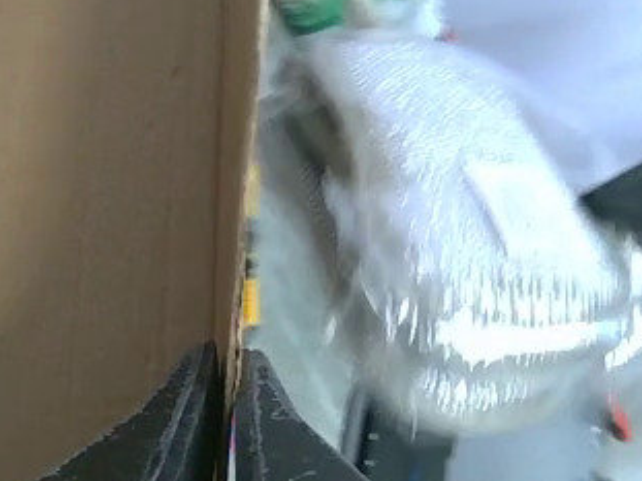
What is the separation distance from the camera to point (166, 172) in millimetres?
177

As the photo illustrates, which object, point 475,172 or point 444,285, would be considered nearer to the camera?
point 444,285

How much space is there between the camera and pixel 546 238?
263 millimetres

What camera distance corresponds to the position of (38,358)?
0.524ft

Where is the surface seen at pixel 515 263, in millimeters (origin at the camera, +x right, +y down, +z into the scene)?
(59, 7, 254)

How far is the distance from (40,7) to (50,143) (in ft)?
0.11

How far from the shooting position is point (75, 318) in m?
0.16

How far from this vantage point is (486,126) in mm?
298

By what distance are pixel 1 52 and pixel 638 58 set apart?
78.3 centimetres

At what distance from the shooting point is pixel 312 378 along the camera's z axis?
0.55m

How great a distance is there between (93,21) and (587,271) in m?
0.17

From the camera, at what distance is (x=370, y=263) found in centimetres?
26.2

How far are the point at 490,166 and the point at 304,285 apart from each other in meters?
0.29

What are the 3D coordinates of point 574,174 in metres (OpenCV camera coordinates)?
(0.088, -0.023, 0.292)

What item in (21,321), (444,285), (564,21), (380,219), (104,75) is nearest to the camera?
(21,321)

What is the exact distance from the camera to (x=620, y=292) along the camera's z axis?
0.877 ft

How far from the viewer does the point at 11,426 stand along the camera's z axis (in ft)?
0.51

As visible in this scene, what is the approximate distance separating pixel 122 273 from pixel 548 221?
0.15 m

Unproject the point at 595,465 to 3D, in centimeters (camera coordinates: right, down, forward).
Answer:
(34.3, 28.4, 103.2)

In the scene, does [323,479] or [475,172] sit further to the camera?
[475,172]

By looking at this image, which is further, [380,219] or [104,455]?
[380,219]

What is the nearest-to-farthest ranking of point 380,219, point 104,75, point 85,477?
point 85,477 < point 104,75 < point 380,219

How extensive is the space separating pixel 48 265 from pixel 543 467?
0.81 metres
